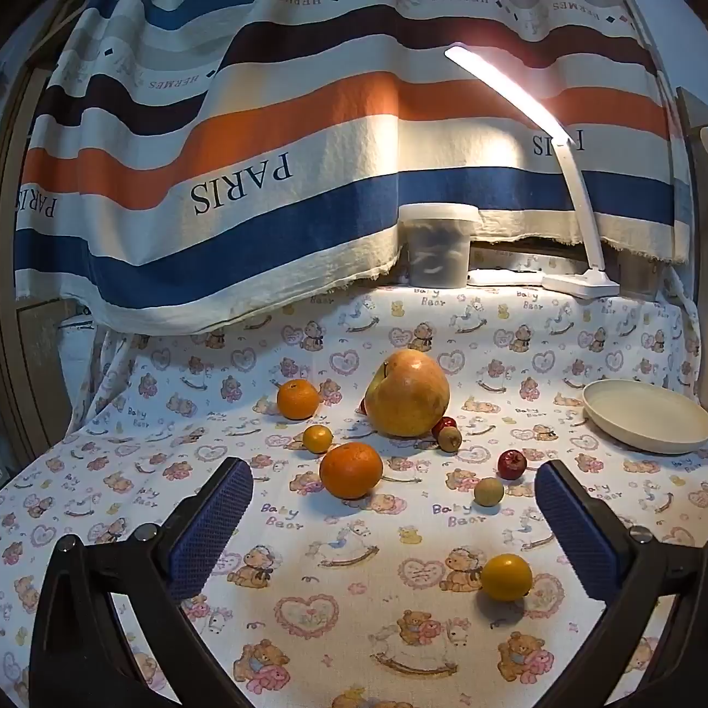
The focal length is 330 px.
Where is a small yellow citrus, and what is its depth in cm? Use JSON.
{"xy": [318, 439], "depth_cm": 30.6}
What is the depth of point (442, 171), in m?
0.422
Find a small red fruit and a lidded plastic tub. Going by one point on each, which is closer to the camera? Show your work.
Small red fruit: pixel (511, 463), depth ~ 26.3 cm
Lidded plastic tub: pixel (437, 245), depth ~ 39.3 cm
Depths: 26.3 < 39.3
Answer: small red fruit
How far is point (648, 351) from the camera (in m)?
0.417
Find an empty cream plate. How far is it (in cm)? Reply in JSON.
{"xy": [649, 417], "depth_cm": 34.2}
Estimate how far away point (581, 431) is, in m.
0.339
